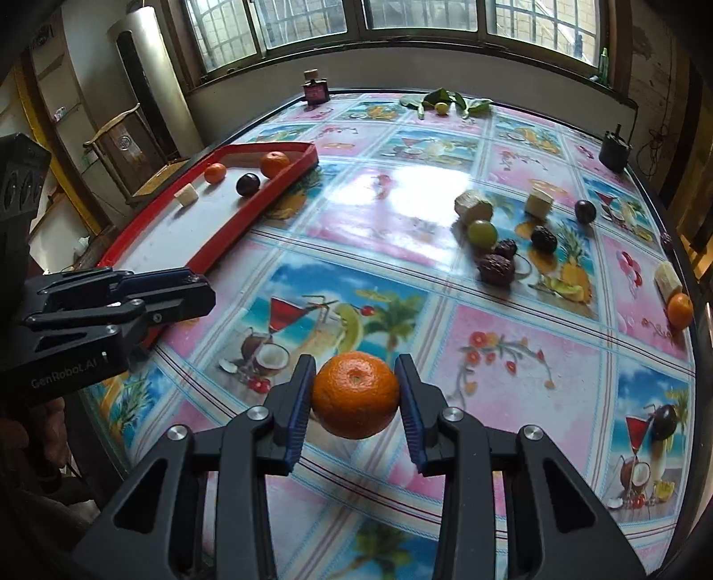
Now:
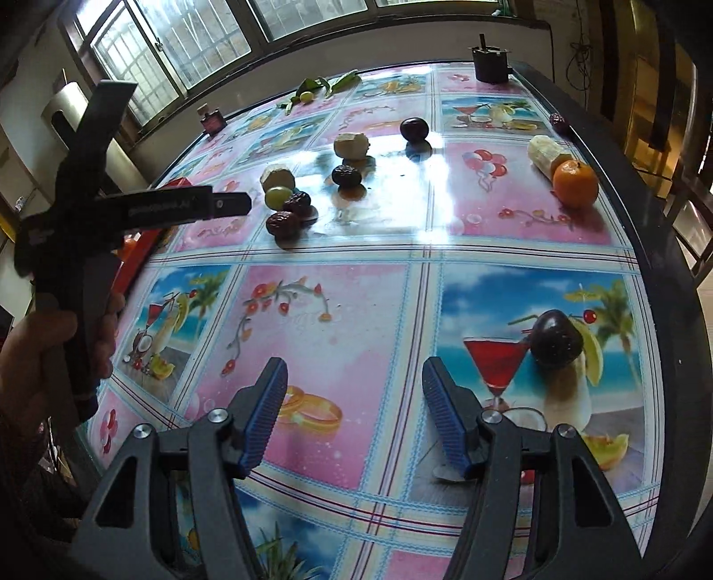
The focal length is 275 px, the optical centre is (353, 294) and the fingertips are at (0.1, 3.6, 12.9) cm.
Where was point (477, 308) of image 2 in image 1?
[632, 395]
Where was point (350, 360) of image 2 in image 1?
[569, 425]
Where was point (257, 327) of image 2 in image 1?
[483, 382]
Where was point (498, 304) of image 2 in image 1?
[640, 394]
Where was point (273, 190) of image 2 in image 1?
[482, 224]
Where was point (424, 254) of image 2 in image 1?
[608, 344]
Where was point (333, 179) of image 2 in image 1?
[531, 235]
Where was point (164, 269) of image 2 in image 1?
[292, 254]
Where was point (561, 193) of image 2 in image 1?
[672, 315]
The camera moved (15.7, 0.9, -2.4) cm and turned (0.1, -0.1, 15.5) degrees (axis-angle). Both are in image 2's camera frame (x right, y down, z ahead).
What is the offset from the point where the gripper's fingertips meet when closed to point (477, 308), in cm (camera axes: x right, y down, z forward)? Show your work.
In image 1: (632, 395)
Lens distortion: too large to triangulate
Depth ≈ 13.5 cm
Right of the camera ≈ 6.5 cm
Down from the camera ≈ 0.8 cm
Offset = (right, down, depth) - fingertips = (6.5, 0.8, 13.5) - (0.1, 3.6, 12.9) = (6.4, -2.8, 0.6) cm
Between the fingers? no
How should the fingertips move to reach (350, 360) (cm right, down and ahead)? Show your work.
In image 1: (569, 425)
Lens distortion: too large to triangulate
Depth ≈ 14.2 cm
Right of the camera = (x - centre x) × depth / focal length = (350 - 353) × 14.2 / 275 = -0.2 cm
Down from the camera = (y - centre y) × depth / focal length = (360 - 294) × 14.2 / 275 = 3.4 cm
Offset = (right, down, depth) - fingertips = (-0.2, 3.4, 14.2) - (0.1, 3.6, 12.9) = (-0.3, -0.2, 1.3) cm
Between the fingers? maybe
